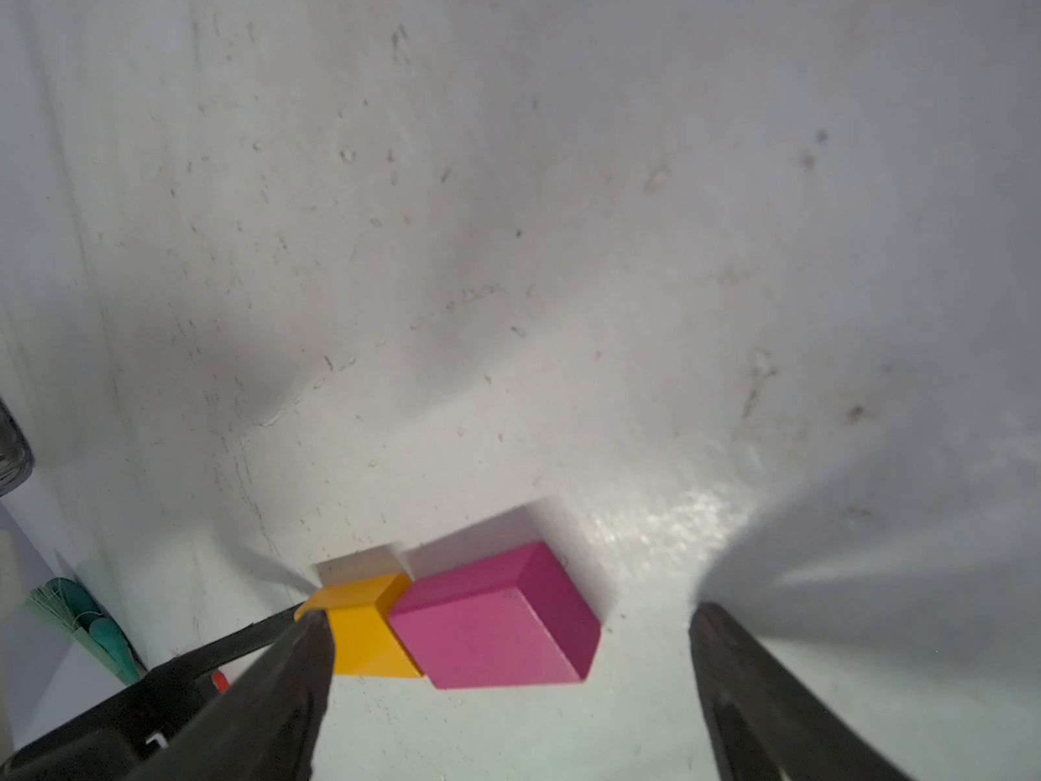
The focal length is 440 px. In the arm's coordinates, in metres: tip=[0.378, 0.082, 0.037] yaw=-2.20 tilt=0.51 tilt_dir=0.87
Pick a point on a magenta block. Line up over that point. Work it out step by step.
Magenta block: at (496, 622)
Spot straight below the gripper: (532, 594)
Gap right in the picture ≈ -0.008 m
Gap up in the picture ≈ -0.012 m
Picture right, in the arm's axes = (cos(yaw), sin(yaw)) = (cos(-2.20), sin(-2.20)) = (-0.589, -0.808)
Picture up, in the arm's axes = (-sin(yaw), cos(yaw)) = (0.808, -0.589)
Move = gap right · picture right + gap up · picture up = -0.008 · (-0.589, -0.808) + (-0.012) · (0.808, -0.589) = (-0.005, 0.014) m
New position = tip + move = (0.378, 0.082) + (-0.005, 0.014) = (0.373, 0.096) m
Length of the move = √((-0.005)² + 0.014²) = 0.015 m
Lined up before moving (within 0.02 m)? 0.015 < 0.02, so yes
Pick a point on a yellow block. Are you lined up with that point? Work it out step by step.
Yellow block: at (356, 605)
Spot straight below the gripper: (532, 594)
Gap right in the picture ≈ -0.063 m
Gap up in the picture ≈ -0.038 m
Picture right, in the arm's axes = (cos(yaw), sin(yaw)) = (cos(-2.20), sin(-2.20)) = (-0.589, -0.808)
Picture up, in the arm's axes = (-sin(yaw), cos(yaw)) = (0.808, -0.589)
Move = gap right · picture right + gap up · picture up = -0.063 · (-0.589, -0.808) + (-0.038) · (0.808, -0.589) = (0.006, 0.073) m
New position = tip + move = (0.378, 0.082) + (0.006, 0.073) = (0.384, 0.155) m
Length of the move = √(0.006² + 0.073²) = 0.073 m
Lined up (within 0.02 m)? 0.073 ≥ 0.02, so no
